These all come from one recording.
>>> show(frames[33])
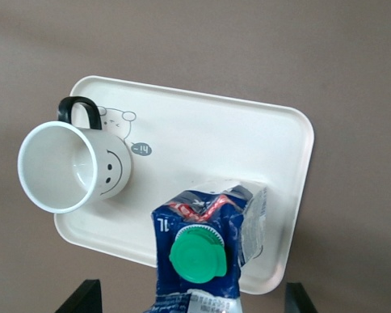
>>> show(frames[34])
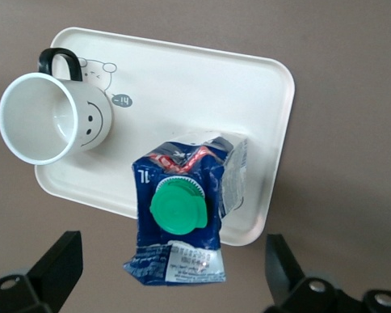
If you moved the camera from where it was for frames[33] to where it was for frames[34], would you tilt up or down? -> down
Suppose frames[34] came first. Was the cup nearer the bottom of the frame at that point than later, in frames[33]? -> no
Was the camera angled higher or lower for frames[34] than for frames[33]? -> lower
